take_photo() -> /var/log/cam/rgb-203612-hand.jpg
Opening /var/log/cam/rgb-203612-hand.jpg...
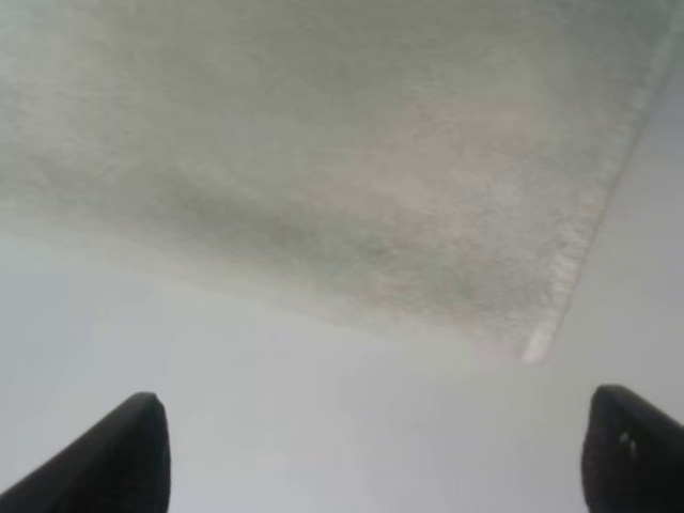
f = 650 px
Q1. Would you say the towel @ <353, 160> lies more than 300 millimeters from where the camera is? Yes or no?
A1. No

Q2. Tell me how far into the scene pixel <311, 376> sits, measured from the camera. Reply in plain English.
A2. Somewhere near 195 millimeters.

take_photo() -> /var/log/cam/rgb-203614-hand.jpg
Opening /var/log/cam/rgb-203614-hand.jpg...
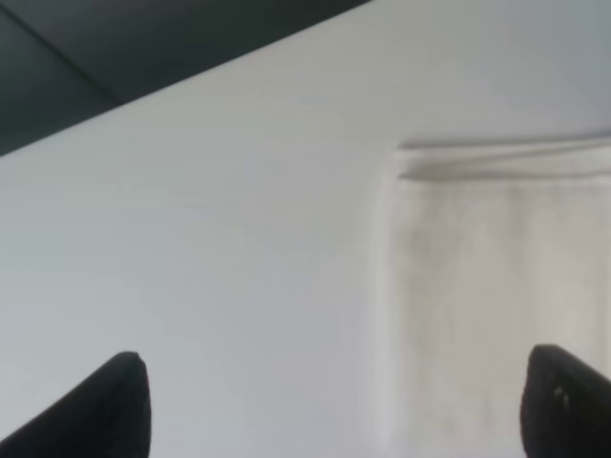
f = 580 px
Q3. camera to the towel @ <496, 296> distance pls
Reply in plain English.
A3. It's roughly 332 millimeters from the lens.

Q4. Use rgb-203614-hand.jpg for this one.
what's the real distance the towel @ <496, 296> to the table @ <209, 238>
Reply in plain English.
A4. I'd say 169 millimeters.

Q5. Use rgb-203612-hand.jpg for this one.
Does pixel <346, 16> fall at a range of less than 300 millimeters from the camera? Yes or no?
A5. Yes

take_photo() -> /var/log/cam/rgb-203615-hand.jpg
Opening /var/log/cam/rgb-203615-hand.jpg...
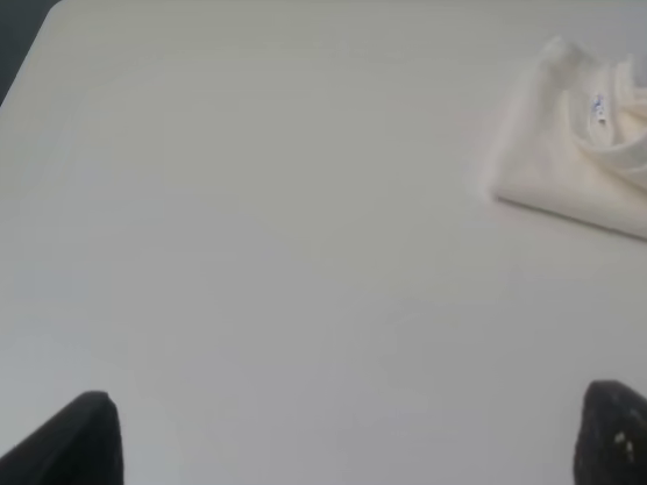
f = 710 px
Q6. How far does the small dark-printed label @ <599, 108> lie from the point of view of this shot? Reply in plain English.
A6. It's roughly 523 millimeters from the lens.

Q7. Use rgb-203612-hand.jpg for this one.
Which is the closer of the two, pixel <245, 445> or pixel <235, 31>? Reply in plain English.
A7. It's pixel <235, 31>.

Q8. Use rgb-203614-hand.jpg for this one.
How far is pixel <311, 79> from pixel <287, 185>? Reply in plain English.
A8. Approximately 64 millimeters.

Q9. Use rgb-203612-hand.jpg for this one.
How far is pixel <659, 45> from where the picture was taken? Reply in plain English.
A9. 166 millimeters.

